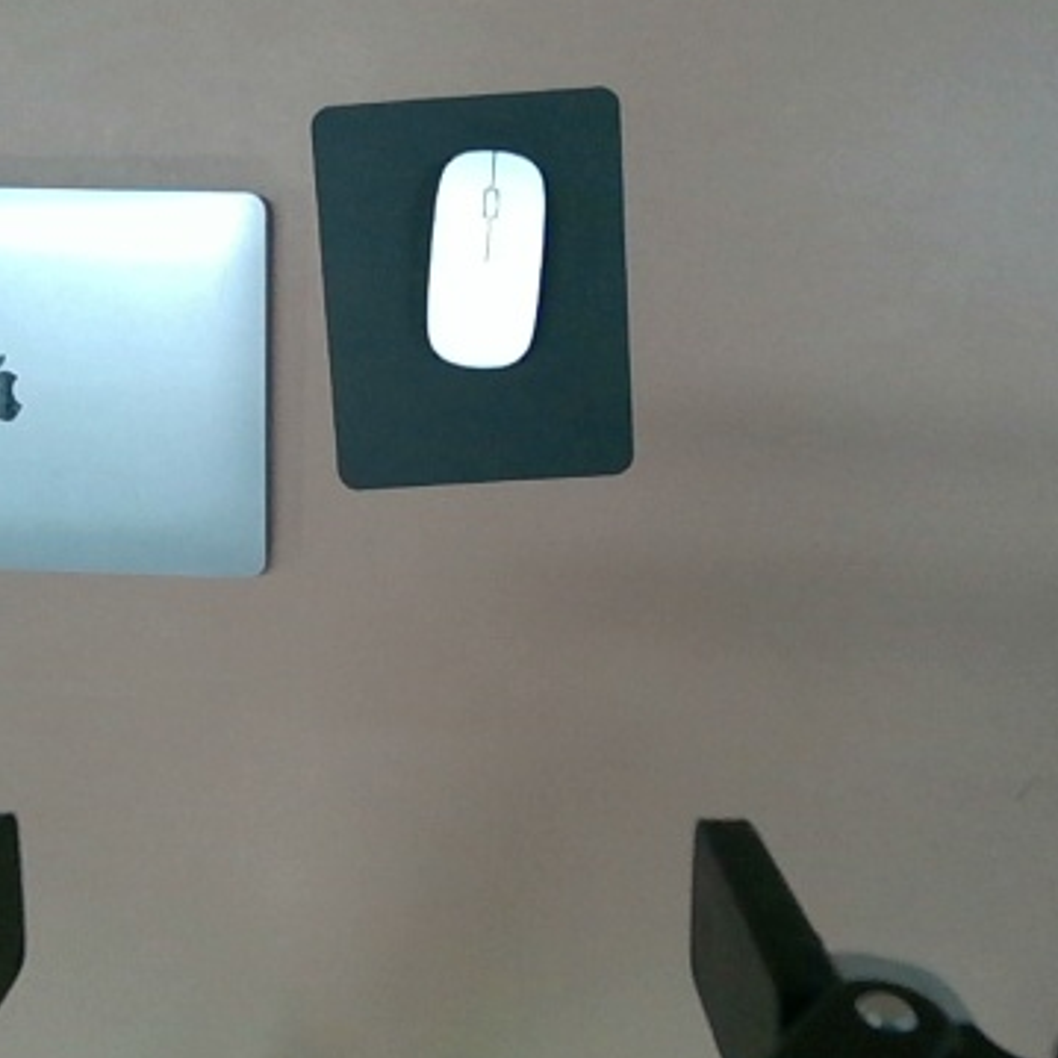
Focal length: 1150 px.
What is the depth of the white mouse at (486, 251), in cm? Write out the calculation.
Physical size ≈ 11.4 cm
Opposite edges: (479, 368), (493, 150)
Size in the image = √((493 - 479)² + (368 - 150)²) = 218 px
Depth = focal length · physical size / size in the image = 1150 · 11.4 / 218 = 60.1 cm
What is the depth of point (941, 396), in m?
0.627
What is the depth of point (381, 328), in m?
0.625
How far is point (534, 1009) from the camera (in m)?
0.695
